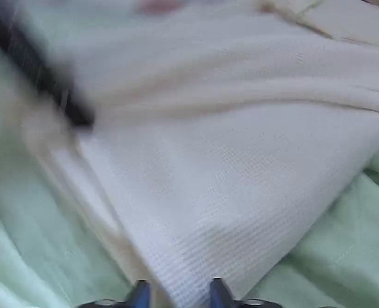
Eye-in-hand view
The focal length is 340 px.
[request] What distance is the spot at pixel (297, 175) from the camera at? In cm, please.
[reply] 19
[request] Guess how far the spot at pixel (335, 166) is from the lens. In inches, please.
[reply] 8
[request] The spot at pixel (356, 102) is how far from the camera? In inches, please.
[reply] 9
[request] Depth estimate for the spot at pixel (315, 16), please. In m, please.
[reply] 0.41
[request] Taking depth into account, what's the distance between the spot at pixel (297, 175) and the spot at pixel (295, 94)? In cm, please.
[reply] 7
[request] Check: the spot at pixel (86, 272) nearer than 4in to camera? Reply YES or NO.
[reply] NO
